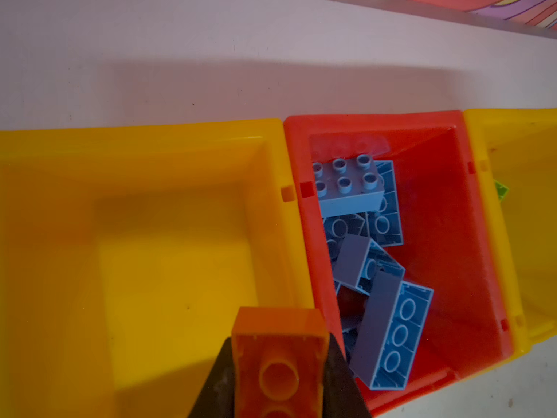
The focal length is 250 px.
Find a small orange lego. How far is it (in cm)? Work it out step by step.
Pixel: (279, 338)
Edges: (235, 372), (323, 372)
Apparent span = 323 - 235 = 88 px
Physical span ≈ 2.7 cm
Depth = focal length · physical span / apparent span = 250 · 2.7 / 88 = 7.7 cm
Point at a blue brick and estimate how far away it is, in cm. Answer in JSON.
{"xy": [349, 184], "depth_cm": 15.9}
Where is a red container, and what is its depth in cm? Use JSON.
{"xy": [444, 256], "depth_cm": 16.8}
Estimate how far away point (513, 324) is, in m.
0.144
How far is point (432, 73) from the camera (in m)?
0.259
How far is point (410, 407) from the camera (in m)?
0.212
